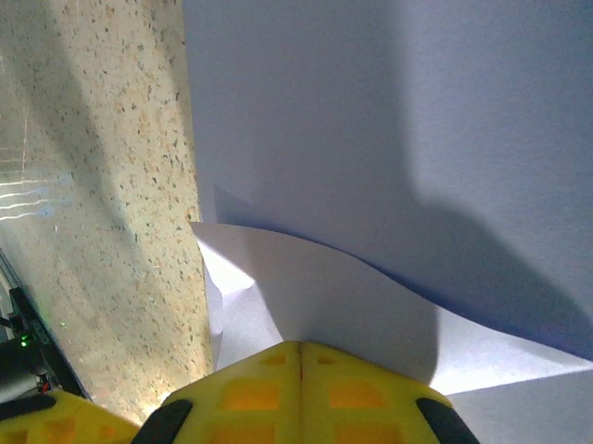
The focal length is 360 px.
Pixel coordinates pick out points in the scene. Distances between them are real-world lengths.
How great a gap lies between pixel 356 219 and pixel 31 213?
1.016 feet

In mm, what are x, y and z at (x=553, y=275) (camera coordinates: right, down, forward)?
(37, 7, 52)

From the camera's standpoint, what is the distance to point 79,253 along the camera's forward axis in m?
0.217

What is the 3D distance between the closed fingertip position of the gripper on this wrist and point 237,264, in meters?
0.031

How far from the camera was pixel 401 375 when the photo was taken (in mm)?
72

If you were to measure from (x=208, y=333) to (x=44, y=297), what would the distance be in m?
0.282

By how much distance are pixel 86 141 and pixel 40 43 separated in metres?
0.063

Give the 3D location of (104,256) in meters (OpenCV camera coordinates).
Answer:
(-0.100, 0.016, 0.186)

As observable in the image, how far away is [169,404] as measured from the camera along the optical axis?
63mm

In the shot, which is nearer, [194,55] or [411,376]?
[411,376]

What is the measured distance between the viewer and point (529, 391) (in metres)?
0.057

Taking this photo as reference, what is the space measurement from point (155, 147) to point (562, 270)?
11.7 centimetres

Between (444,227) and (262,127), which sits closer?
(444,227)

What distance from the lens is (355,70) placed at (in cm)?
6.6

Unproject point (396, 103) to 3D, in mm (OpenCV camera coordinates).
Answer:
(17, -21, 62)

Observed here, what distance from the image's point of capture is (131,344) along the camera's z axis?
0.616 ft

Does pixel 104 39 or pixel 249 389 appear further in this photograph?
pixel 104 39

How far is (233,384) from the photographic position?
70 millimetres

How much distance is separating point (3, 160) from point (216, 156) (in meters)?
0.321

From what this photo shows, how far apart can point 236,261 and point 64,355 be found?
1.053 ft

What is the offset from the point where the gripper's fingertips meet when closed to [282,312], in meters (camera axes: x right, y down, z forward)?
(-0.006, -0.012, 0.003)

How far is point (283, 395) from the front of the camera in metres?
0.065

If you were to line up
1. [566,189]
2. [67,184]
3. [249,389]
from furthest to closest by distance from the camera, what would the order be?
[67,184] → [249,389] → [566,189]

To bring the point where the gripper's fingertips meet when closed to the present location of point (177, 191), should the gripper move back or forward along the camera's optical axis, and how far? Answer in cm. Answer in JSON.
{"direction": "forward", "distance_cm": 2.6}

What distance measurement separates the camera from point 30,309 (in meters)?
0.391

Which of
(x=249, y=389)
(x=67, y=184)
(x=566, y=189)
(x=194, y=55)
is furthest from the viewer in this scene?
(x=67, y=184)

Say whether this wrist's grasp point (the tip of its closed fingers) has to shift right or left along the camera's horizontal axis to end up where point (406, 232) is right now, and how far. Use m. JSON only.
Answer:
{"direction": "right", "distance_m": 0.018}
